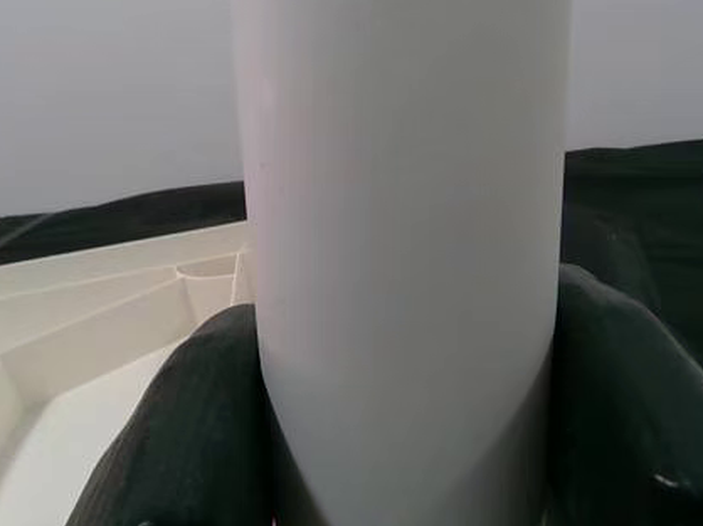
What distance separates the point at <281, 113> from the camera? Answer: 65 millimetres
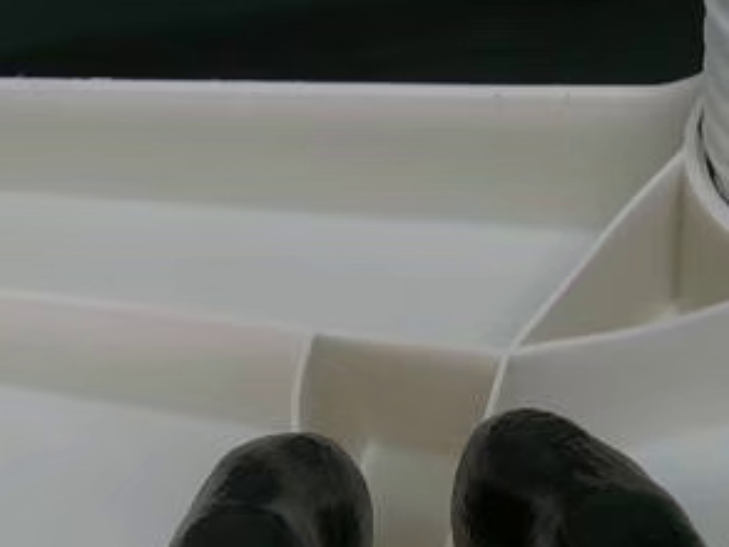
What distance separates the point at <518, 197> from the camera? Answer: 186 millimetres
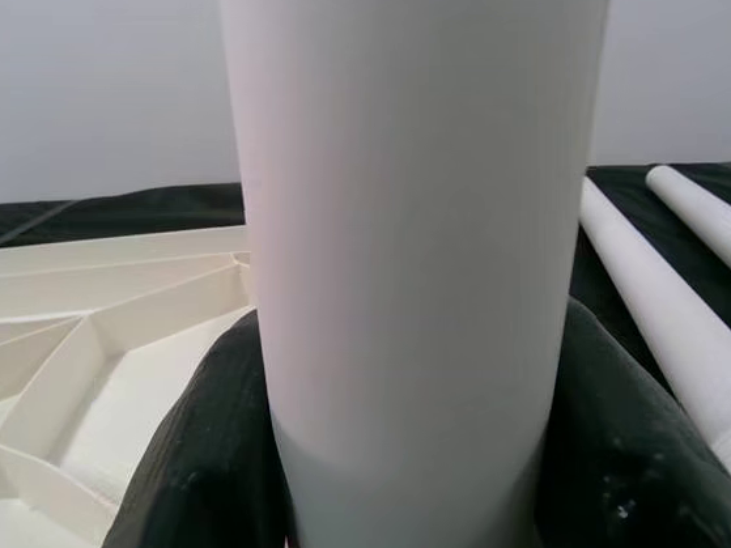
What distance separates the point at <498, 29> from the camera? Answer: 53 millimetres
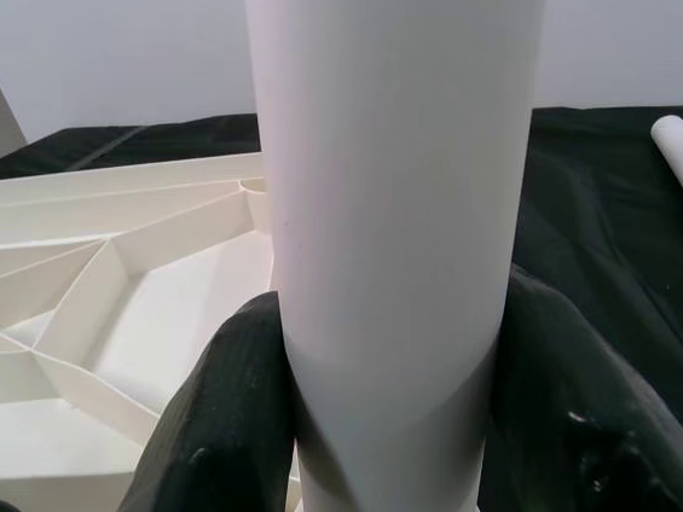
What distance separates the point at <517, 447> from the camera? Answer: 68 millimetres
